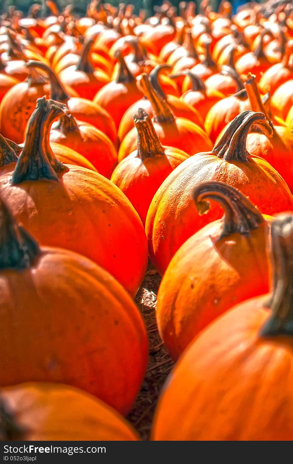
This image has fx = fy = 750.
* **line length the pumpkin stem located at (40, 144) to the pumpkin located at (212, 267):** 31.5 centimetres
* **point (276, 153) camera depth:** 140.3 centimetres
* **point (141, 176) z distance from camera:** 135.7 centimetres
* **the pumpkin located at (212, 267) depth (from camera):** 94.2 centimetres
